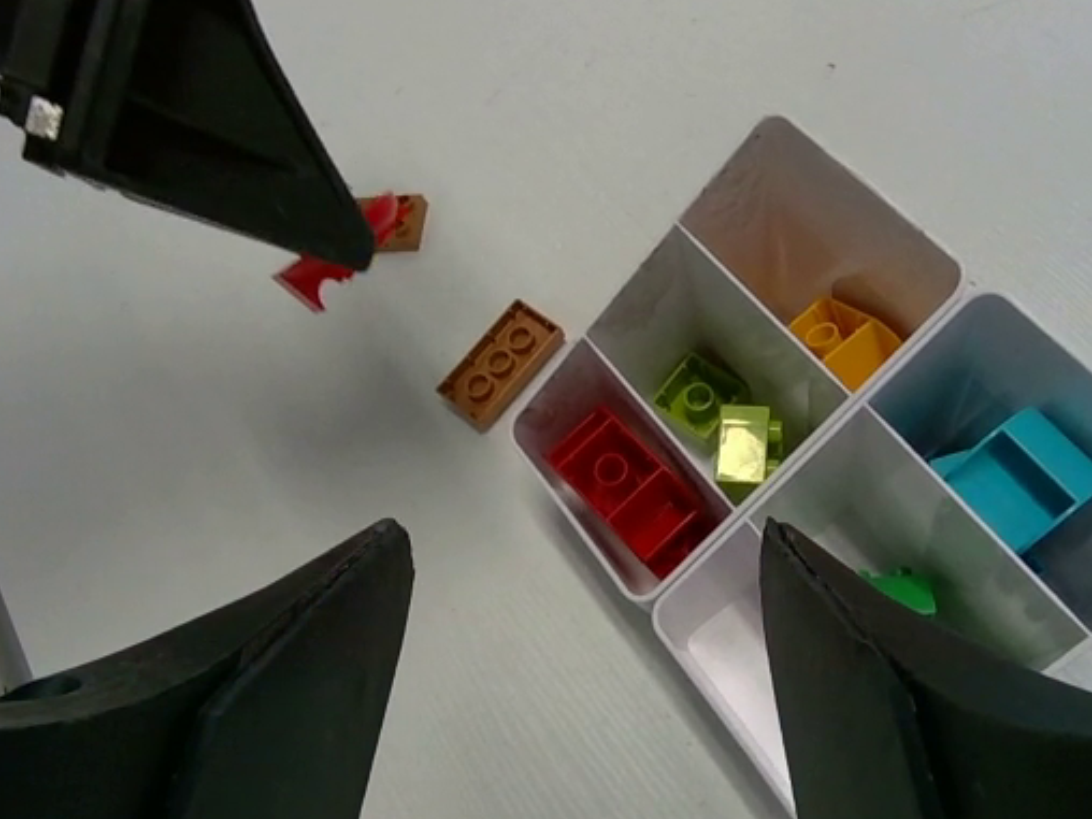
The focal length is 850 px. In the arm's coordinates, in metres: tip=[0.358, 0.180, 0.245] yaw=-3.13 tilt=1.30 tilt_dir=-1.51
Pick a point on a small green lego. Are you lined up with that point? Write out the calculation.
Small green lego: at (693, 394)
Where the gripper would land if it went straight down: (686, 679)
Offset right in the picture ≈ 0.002 m
Offset up in the picture ≈ 0.131 m
Picture right, in the arm's axes = (cos(yaw), sin(yaw)) = (cos(-3.13), sin(-3.13)) = (-1.000, -0.012)
Picture up, in the arm's axes = (-sin(yaw), cos(yaw)) = (0.012, -1.000)
Move = offset right * picture right + offset up * picture up = 0.002 * (-1.000, -0.012) + 0.131 * (0.012, -1.000) = (0.000, -0.131) m
Target = tip + move = (0.358, 0.180) + (0.000, -0.131) = (0.358, 0.049) m
Length of the move = sqrt(0.000^2 + (-0.131)^2) = 0.131 m
Lined up (within 0.02 m)? 0.131 >= 0.02, so no
